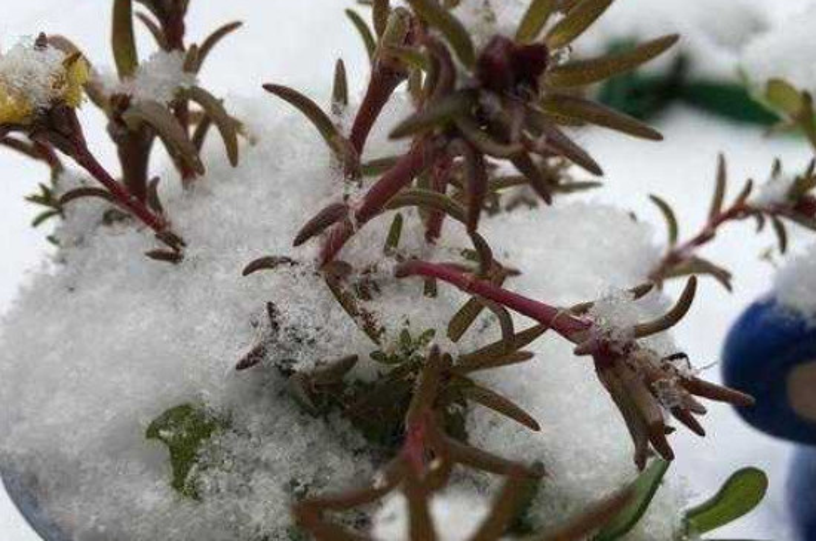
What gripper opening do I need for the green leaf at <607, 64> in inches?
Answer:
0.1 inches.
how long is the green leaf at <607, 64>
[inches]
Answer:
0.7 inches.
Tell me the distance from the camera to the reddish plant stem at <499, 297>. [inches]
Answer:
8.9 inches.
